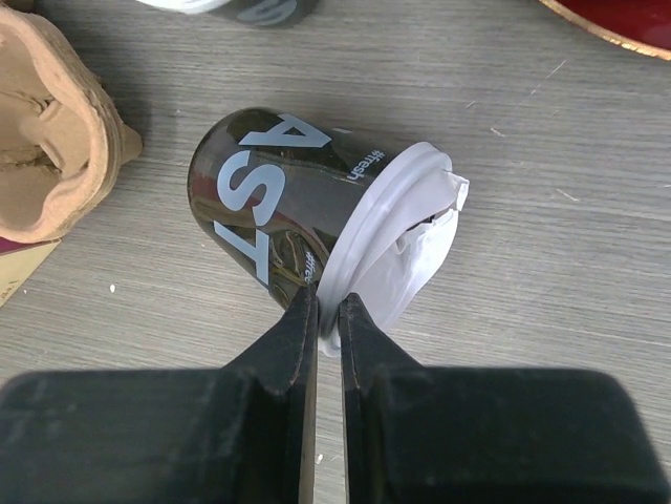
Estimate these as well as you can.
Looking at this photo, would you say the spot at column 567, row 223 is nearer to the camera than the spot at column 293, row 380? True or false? False.
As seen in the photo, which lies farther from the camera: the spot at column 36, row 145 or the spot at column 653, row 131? The spot at column 36, row 145.
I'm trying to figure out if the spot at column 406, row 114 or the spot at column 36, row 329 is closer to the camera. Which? The spot at column 406, row 114.
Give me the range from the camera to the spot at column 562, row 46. 7.5 inches.
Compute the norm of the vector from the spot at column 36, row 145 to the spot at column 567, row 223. 12.3 inches.
